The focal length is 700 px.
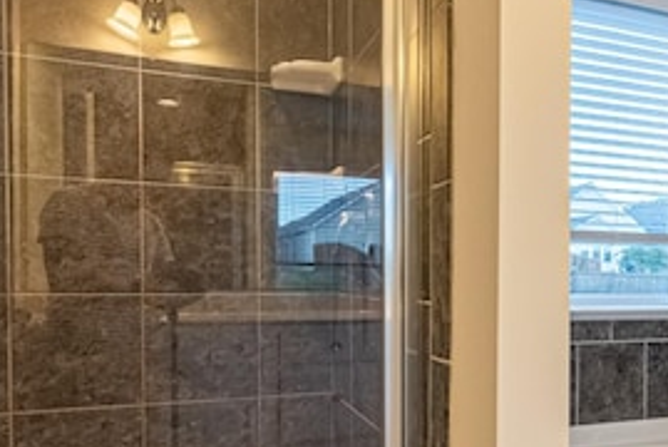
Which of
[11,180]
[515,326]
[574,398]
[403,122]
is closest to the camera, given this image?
[515,326]

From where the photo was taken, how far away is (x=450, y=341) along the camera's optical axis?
3.51ft

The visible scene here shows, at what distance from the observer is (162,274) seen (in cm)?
196

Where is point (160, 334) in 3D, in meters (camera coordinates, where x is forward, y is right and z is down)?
(1.95, -0.44, 0.30)

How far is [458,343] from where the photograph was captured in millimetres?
1048

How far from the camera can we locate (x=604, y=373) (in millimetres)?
2269

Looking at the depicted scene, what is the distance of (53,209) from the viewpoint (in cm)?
191

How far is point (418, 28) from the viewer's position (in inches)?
48.8

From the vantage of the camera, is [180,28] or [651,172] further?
[651,172]

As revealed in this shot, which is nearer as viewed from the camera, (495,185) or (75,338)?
(495,185)

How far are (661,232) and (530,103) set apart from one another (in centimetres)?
187

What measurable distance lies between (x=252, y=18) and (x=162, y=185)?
507 millimetres

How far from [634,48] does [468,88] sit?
72.5 inches

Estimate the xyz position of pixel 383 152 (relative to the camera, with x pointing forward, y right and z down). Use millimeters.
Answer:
(1373, 106, -132)

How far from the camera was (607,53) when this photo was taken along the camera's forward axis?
2522 mm

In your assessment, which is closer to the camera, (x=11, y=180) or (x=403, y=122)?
(x=403, y=122)

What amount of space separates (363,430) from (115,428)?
75cm

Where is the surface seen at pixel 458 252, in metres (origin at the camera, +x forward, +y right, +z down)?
(1.05, 0.20, 0.05)

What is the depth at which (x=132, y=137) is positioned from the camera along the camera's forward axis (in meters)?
1.95

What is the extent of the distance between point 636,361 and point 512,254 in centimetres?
166

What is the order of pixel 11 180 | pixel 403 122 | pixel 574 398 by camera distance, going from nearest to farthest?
pixel 403 122 < pixel 11 180 < pixel 574 398

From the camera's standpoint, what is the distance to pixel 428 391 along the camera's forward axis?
116 cm

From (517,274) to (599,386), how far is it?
1.56 meters
